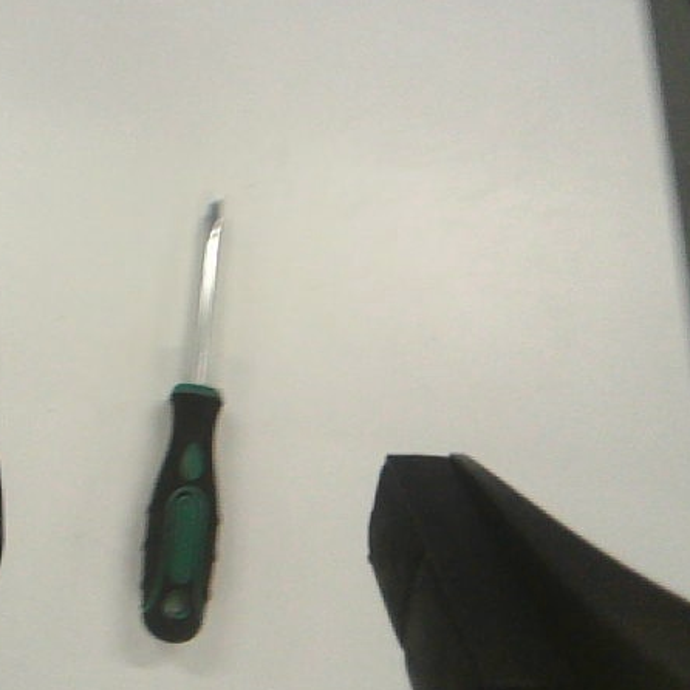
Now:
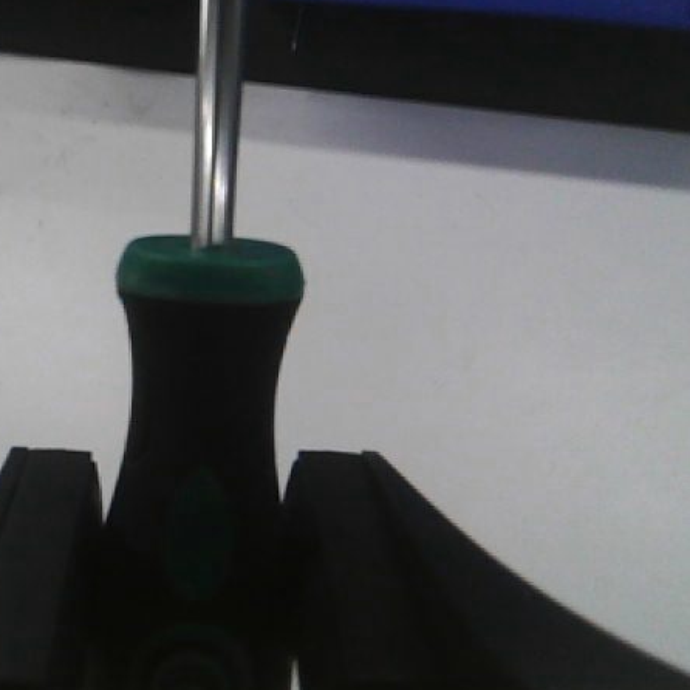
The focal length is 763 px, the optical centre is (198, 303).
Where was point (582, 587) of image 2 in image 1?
[373, 410]
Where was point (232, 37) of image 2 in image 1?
moved
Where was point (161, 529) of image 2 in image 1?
moved
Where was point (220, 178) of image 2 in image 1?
moved
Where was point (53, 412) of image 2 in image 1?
out of view
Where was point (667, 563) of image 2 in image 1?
[456, 381]
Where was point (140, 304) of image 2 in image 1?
moved
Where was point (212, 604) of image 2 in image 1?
moved
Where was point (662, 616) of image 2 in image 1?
[448, 434]
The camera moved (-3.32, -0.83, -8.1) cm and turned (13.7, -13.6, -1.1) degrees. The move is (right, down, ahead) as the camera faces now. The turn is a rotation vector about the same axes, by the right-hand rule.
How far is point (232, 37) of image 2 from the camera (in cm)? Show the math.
Match in image 1: it moved, so can't triangulate
Estimated depth ≈ 12.7 cm
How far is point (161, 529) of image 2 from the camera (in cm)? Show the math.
Match in image 1: it moved, so can't triangulate
Estimated depth ≈ 9.6 cm
